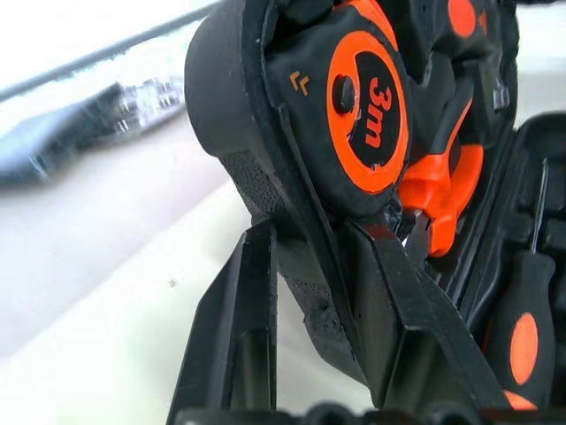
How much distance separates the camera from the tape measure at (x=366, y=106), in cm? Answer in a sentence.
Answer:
The estimated depth of the tape measure at (x=366, y=106) from the camera is 9.6 cm.
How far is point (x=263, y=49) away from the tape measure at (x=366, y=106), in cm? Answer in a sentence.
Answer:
Going straight from point (x=263, y=49) to the tape measure at (x=366, y=106) covers 3.6 cm.
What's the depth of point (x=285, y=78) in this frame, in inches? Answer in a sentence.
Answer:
Point (x=285, y=78) is at a depth of 3.0 in.
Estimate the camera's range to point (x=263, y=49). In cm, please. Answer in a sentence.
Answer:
Relative to the camera, point (x=263, y=49) sits at a depth of 7.3 cm.
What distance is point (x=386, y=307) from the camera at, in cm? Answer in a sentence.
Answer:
Measured from the camera, point (x=386, y=307) is 6.5 cm away.
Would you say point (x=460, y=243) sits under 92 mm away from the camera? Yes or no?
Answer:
no
